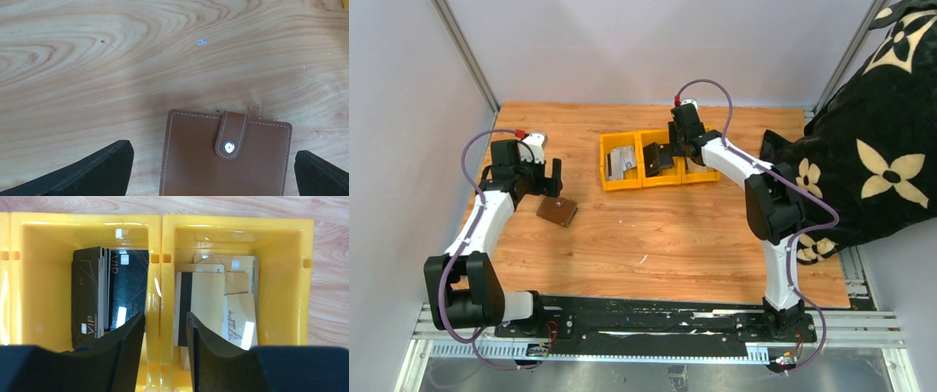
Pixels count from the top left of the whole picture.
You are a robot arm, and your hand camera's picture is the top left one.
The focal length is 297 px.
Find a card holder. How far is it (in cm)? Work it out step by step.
Pixel: (201, 167)
Edges: (163, 150), (287, 167)
Size in pixels = sqrt((287 - 163)^2 + (167 - 150)^2) = 125 px
Real size: about 10.3 cm
Distance from the camera = focal length * real size / size in pixels = 297 * 10.3 / 125 = 24.5 cm
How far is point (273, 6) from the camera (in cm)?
25.9
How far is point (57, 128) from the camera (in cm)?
26.0
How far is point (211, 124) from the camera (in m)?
0.243
